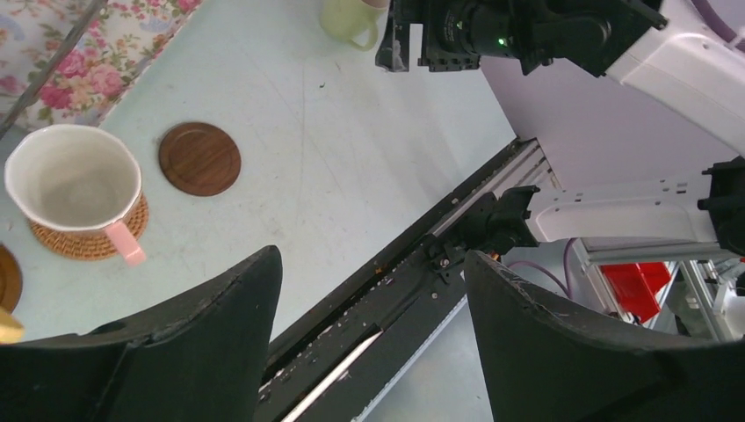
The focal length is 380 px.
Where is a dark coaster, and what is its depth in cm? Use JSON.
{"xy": [198, 154], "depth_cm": 44.6}
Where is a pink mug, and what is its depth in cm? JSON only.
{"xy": [73, 176], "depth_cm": 36.5}
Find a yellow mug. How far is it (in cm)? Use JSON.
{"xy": [350, 17], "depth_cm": 51.3}
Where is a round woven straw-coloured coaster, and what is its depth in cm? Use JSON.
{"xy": [78, 246], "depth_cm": 36.9}
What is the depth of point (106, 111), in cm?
40.1
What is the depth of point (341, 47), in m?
0.588
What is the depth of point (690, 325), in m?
1.133
